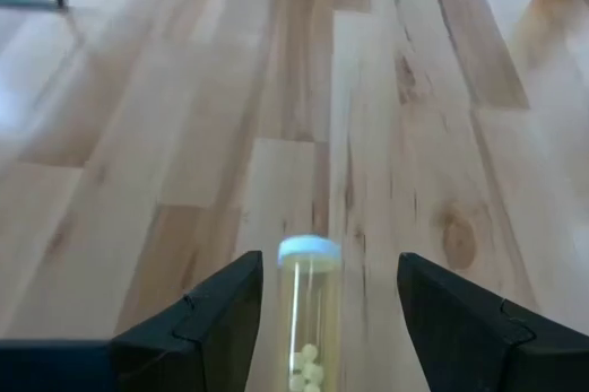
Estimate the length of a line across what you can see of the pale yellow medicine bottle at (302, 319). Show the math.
Physical size: about 2.6 cm
Edge pixels: (278, 319), (338, 321)
Size in pixels = sqrt((338 - 278)^2 + (321 - 319)^2) = 60 px
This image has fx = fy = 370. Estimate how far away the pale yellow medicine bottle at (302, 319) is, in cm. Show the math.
Depth = focal length * physical size / size in pixels = 370 * 2.6 / 60 = 16.0 cm
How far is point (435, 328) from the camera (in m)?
0.08
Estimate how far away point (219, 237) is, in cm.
17.6
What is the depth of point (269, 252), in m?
0.17
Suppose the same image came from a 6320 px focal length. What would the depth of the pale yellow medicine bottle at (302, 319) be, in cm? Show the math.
Depth = focal length * physical size / size in pixels = 6320 * 2.6 / 60 = 273.9 cm
